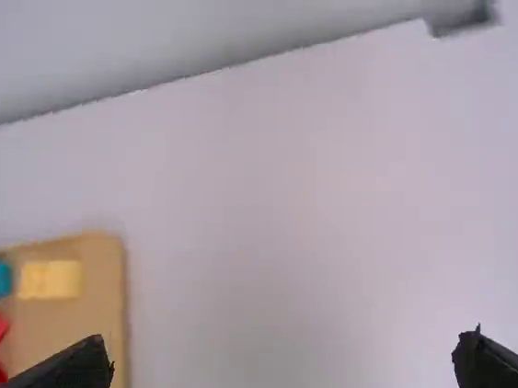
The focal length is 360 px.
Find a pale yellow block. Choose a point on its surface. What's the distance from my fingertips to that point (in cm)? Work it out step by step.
Where the fingertips would meet: at (283, 354), depth: about 9.5 cm
Pale yellow block: at (51, 279), depth: about 31.7 cm
Ahead = object depth - fingertip depth = 31.7 - 9.5 = 22.2 cm
Right of the fingertips: about -20.5 cm
Down from the fingertips: about 1.4 cm
Total distance = sqrt(ahead^2 + right^2 + down^2) = sqrt(22.2^2 + (-20.5)^2 + 1.4^2) = 30.2 cm
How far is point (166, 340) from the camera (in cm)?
30.0
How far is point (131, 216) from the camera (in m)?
0.341
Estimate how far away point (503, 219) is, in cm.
28.9
